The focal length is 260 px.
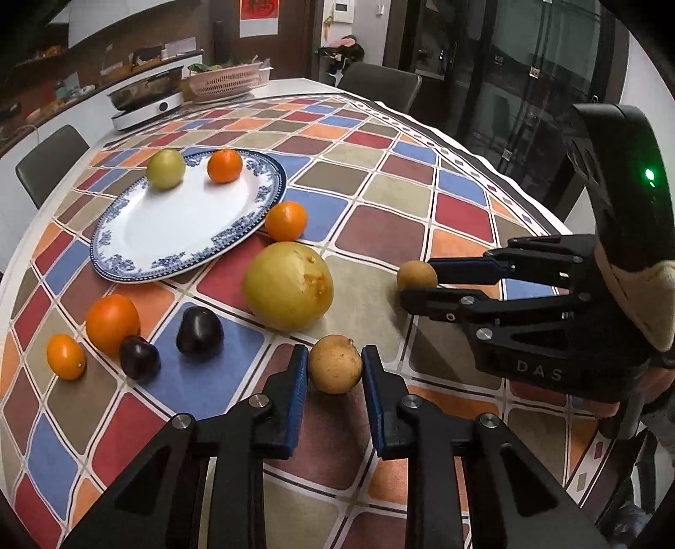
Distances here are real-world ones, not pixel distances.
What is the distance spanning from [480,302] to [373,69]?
908 millimetres

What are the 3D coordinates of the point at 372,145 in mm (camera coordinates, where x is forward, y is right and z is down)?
(348, 57, -214)

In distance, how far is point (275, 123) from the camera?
0.395m

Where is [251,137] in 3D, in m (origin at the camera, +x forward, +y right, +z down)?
(0.349, -0.133, -0.238)

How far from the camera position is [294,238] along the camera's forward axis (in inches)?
7.53

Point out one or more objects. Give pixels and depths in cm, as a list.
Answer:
- big yellow-green pomelo [289, 292]: 12.3 cm
- green fruit [166, 168]: 21.8 cm
- mandarin [225, 166]: 23.2 cm
- blue-patterned plate [139, 262]: 16.7 cm

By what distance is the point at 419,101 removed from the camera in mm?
1591

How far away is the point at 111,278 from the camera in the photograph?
0.489 feet

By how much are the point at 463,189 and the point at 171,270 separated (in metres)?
0.333

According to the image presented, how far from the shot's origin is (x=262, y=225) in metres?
0.210

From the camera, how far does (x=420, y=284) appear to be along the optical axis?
0.160 meters

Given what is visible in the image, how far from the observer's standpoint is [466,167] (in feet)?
1.128

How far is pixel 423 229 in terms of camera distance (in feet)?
0.742

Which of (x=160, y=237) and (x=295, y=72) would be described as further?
(x=295, y=72)

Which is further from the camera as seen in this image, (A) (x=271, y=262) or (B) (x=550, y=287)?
(B) (x=550, y=287)

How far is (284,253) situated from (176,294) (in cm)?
9.8

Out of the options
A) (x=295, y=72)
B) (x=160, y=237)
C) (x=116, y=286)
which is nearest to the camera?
(x=116, y=286)

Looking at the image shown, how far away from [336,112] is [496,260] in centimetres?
49.4
